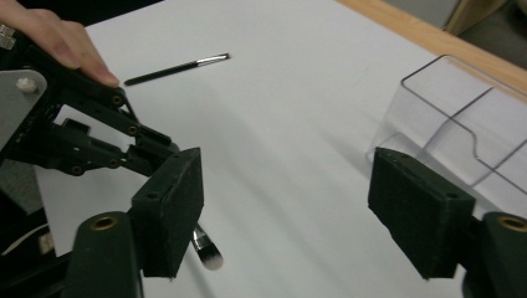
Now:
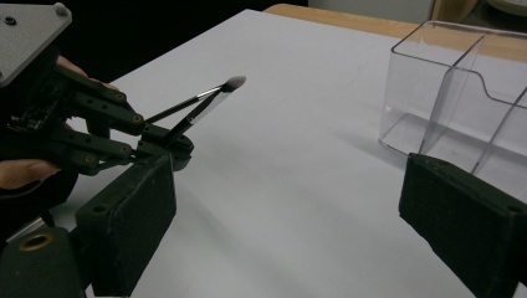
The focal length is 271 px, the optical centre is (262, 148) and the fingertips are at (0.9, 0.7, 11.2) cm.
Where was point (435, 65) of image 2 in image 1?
[437, 111]
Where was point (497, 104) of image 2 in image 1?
[480, 165]
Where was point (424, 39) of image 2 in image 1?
[435, 75]
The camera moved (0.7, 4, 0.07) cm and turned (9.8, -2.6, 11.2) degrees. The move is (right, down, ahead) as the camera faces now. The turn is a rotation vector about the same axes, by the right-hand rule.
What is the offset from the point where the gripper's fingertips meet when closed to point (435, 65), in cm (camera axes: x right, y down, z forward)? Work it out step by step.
Same point in image 1: (437, 111)
Lens distortion: small
Without the rotation = (437, 111) rotated by (-9.8, 2.6, -11.2) degrees = (445, 122)
Parallax in y = 122 - 65 = 57 px
Pixels from centre = 122 - 148 = -26 px
Depth = (focal length * move down - pixels from centre * move ahead) / parallax = (271 * 4 - (-26) * 0.07) / 57 = (1084 - (-1.82)) / 57 = 1085.82 / 57 = 19.0 cm
Right of the camera ~ 12.3 cm
Down from the camera ~ -5.9 cm
Offset = (right, down, depth) - fingertips = (12.3, -5.9, 19.0) - (0.9, 0.7, 11.2) = (11.4, -6.6, 7.8) cm
If I closed now, would that point be between the fingertips? no
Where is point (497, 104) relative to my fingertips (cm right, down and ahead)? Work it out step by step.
Same point in image 1: (480, 165)
Lens distortion: small
Without the rotation = (480, 165) rotated by (-9.8, 2.6, -11.2) degrees = (508, 167)
Parallax in y = 167 - 104 = 63 px
Pixels from centre = 167 - 148 = 19 px
Depth = (focal length * move down - pixels from centre * move ahead) / parallax = (271 * 4 - 19 * 0.07) / 63 = (1084 - 1.33) / 63 = 1082.67 / 63 = 17.2 cm
Right of the camera ~ 15.1 cm
Down from the camera ~ -2.8 cm
Offset = (right, down, depth) - fingertips = (15.1, -2.8, 17.2) - (0.9, 0.7, 11.2) = (14.2, -3.5, 6.0) cm
If I closed now, would that point be between the fingertips? no
